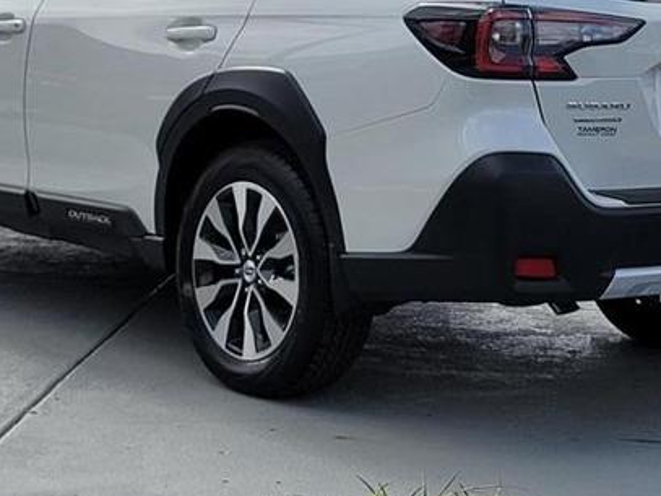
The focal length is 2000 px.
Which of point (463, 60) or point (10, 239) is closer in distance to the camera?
point (463, 60)

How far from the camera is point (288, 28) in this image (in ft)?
20.2

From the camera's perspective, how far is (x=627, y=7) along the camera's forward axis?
5771 millimetres

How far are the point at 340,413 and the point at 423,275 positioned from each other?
2.41ft

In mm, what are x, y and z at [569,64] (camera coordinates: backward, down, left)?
(-5669, -522, -681)

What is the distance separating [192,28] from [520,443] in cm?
170

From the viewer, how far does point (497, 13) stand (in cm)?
565

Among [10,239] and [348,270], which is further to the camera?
[10,239]

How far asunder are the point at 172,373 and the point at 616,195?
1792 millimetres

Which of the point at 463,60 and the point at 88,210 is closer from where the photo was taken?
the point at 463,60

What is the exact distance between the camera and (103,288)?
811 cm

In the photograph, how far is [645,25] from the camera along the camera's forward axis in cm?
575

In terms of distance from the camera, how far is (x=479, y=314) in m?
7.84

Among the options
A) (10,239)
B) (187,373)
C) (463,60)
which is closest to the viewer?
(463,60)

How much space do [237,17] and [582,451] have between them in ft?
5.70

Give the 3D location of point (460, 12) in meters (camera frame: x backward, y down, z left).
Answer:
(-5.69, -0.67, -0.37)

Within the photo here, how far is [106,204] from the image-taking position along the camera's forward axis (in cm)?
684

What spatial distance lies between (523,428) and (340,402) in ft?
2.01

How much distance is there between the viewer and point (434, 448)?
236 inches

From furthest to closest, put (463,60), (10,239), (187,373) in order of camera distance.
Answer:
1. (10,239)
2. (187,373)
3. (463,60)

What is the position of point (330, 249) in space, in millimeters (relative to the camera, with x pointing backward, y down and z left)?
(-6012, 5, 0)

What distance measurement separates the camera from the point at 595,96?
18.7ft

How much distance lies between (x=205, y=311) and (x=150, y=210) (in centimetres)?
41
